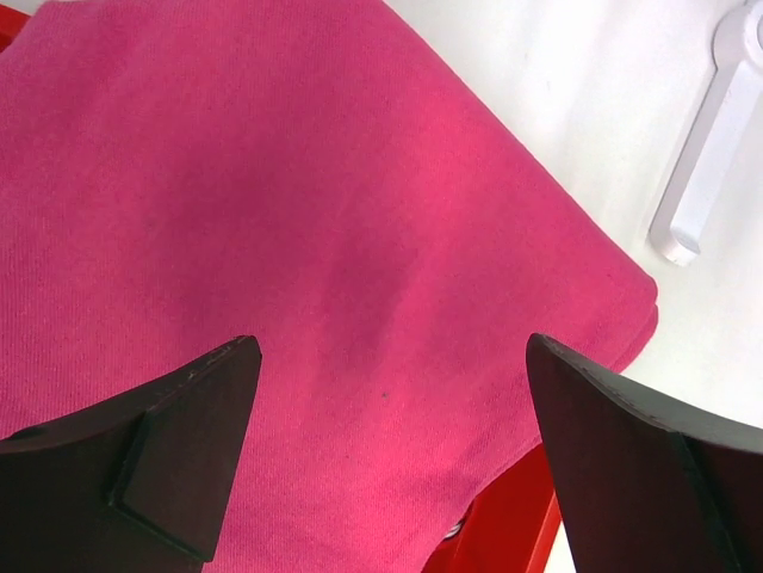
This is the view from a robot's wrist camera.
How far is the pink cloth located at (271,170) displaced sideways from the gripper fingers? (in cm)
My estimate is 4.8 cm left.
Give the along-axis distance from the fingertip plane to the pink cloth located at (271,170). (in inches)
The pink cloth located at (271,170) is 2.9 in ahead.
